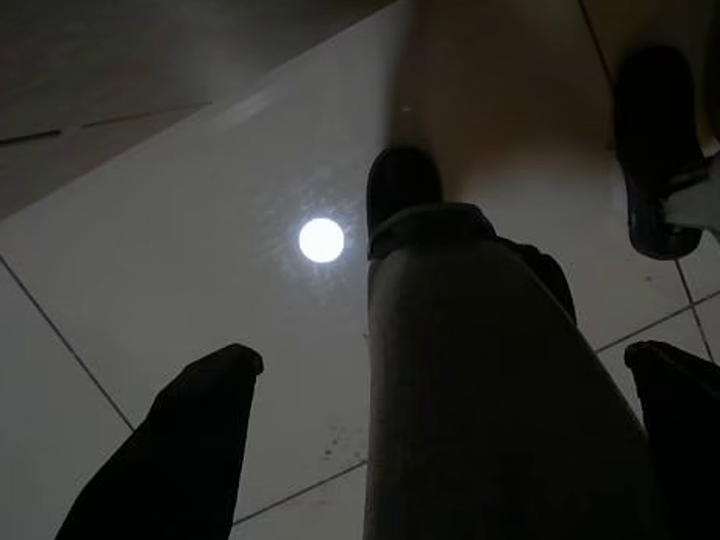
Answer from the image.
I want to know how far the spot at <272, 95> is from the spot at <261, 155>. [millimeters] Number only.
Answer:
51
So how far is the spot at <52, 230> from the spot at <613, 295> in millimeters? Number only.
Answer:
517
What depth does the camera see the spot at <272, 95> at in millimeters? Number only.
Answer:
540
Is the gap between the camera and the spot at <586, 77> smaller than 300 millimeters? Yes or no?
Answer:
no
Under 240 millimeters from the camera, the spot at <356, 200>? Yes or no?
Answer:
no
